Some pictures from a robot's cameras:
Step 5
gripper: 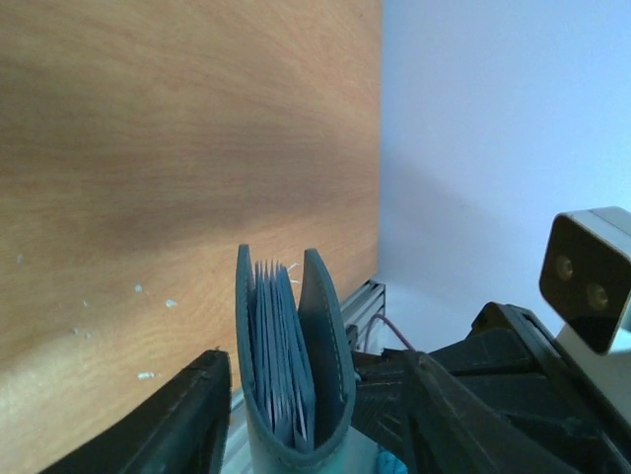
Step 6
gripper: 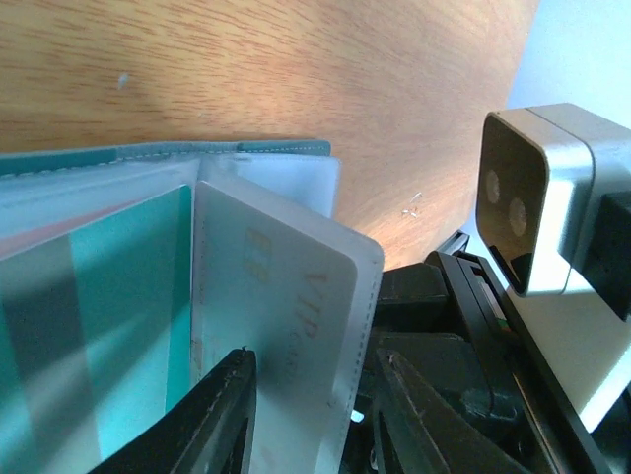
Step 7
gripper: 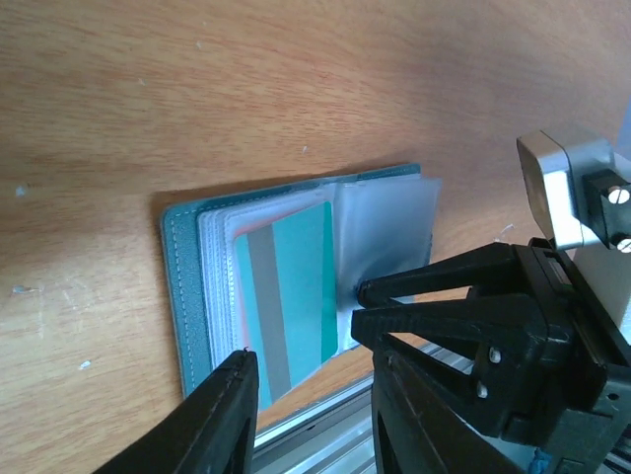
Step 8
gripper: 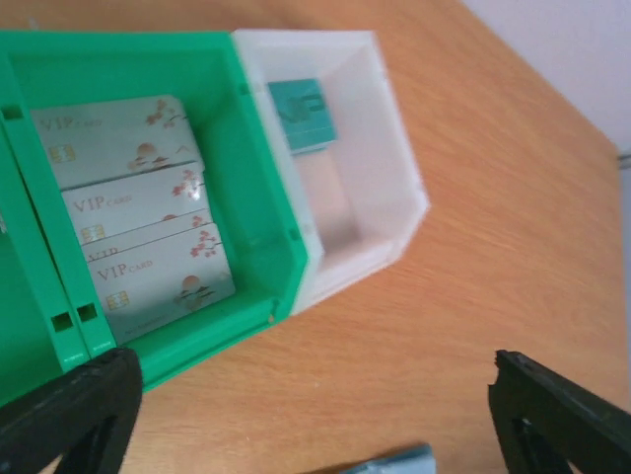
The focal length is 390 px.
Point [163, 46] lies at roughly 200 millimeters from the camera.
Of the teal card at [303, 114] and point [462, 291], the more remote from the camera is point [462, 291].
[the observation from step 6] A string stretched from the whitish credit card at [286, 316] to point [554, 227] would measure 63 millimeters.
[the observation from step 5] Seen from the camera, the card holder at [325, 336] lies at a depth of 112 millimeters.
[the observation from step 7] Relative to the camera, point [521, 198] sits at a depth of 364 millimeters.
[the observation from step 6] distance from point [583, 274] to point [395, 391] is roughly 51 millimeters
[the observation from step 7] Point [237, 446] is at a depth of 82 millimeters.
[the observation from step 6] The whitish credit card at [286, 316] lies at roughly 84 millimeters from the camera.
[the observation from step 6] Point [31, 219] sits 69 millimeters from the camera.
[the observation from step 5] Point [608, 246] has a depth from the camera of 128 millimeters.
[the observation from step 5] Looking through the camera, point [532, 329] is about 178 millimeters away.
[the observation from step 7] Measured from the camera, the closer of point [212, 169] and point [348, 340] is point [212, 169].
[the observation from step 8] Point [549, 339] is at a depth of 524 millimeters.
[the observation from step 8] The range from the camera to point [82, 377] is 77 millimeters.
